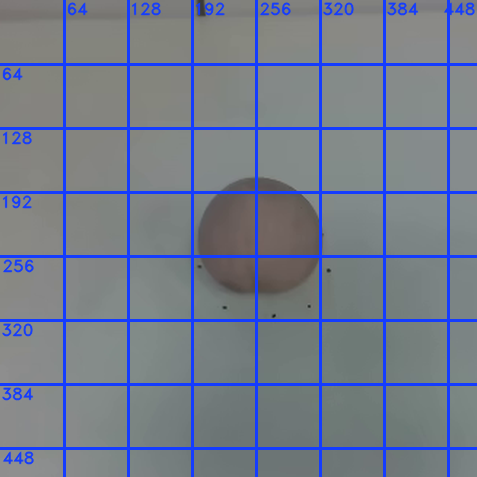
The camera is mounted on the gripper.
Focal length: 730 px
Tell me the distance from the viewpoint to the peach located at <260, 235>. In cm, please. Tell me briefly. Approximately 45.6 cm.
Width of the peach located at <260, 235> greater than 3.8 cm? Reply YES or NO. YES
